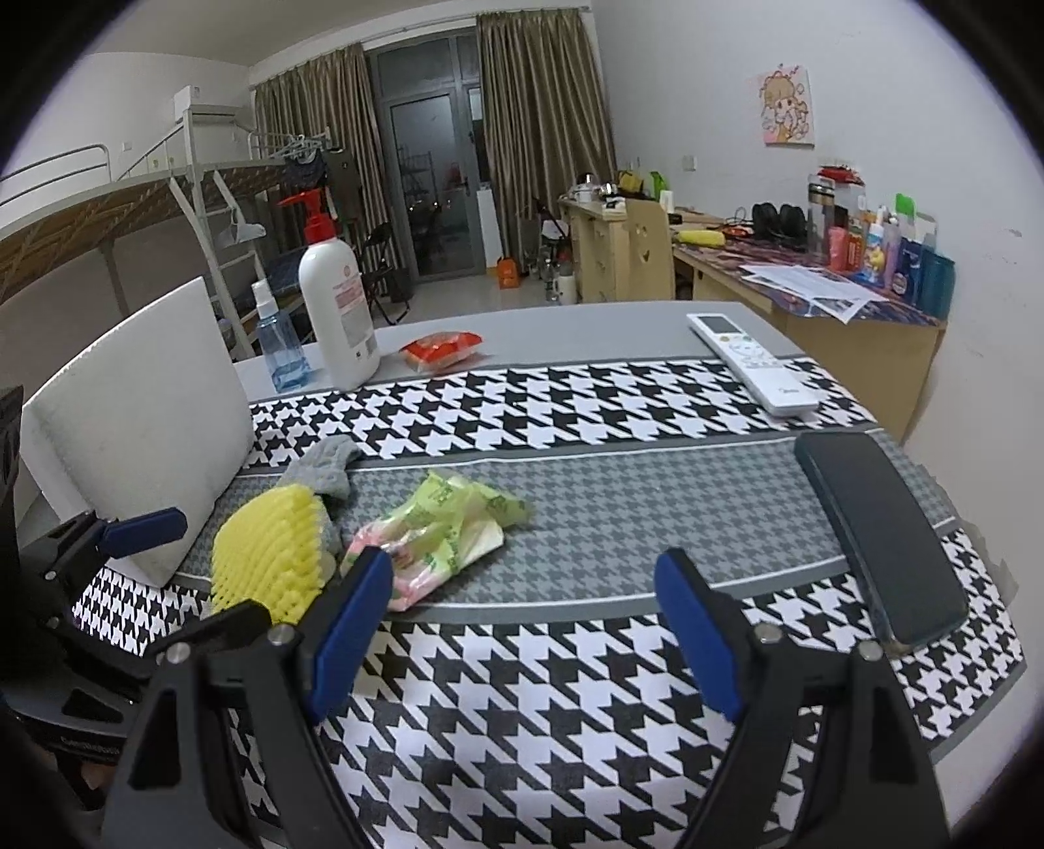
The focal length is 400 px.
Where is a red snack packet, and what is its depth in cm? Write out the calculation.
Location: (440, 346)
Edge pixels: (407, 362), (482, 338)
Span in pixels = sqrt((482 - 407)^2 + (362 - 338)^2) = 79 px
Physical span ≈ 7.7 cm
Depth = focal length * physical span / span in pixels = 400 * 7.7 / 79 = 39.0 cm
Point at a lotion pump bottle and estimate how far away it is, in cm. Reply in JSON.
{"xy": [340, 314], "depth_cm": 32.4}
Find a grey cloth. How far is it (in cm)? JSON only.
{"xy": [324, 467], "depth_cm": 24.3}
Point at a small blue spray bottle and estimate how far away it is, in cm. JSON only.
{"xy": [278, 352], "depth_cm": 36.9}
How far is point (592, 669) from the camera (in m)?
0.14
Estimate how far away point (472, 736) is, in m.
0.12
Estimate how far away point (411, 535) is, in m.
0.17
